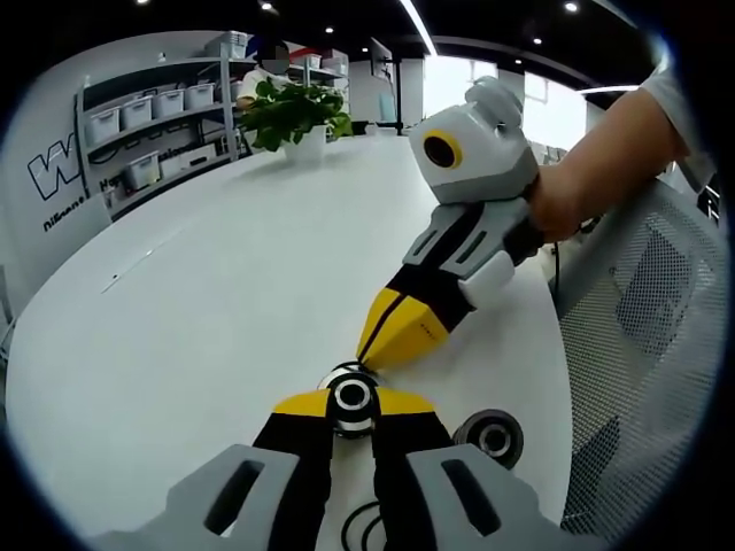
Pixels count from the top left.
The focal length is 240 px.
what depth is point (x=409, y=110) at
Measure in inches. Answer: 160.6
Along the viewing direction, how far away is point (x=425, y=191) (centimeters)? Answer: 45.0
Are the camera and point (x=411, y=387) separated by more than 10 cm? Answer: yes
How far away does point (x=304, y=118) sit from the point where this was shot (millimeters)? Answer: 584
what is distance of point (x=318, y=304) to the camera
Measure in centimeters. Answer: 20.9
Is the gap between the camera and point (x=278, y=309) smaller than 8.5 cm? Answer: no
